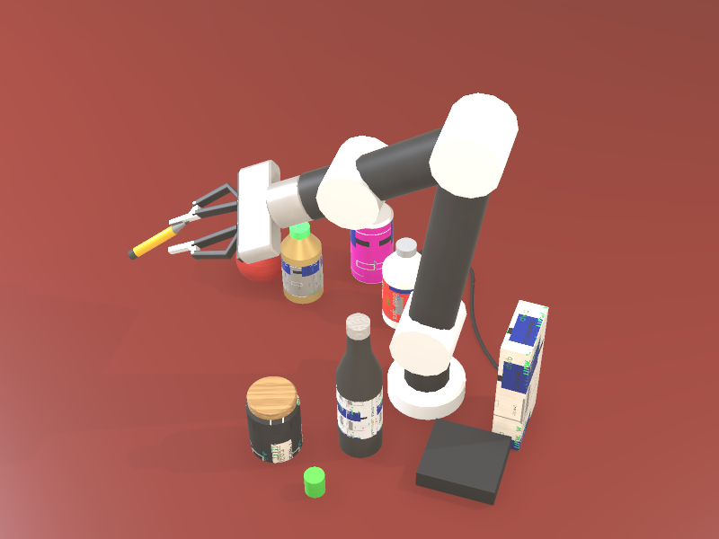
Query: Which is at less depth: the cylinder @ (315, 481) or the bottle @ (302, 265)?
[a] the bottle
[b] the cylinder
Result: b
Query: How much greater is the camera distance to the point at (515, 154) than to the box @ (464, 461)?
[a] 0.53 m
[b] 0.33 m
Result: a
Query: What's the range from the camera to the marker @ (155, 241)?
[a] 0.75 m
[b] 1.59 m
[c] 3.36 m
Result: b
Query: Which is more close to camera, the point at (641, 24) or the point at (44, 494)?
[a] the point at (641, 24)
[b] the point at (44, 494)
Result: b
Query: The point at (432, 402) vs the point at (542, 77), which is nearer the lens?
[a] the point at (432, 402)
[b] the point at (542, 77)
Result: a
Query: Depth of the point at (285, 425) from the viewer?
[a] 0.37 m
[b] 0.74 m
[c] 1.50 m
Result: c
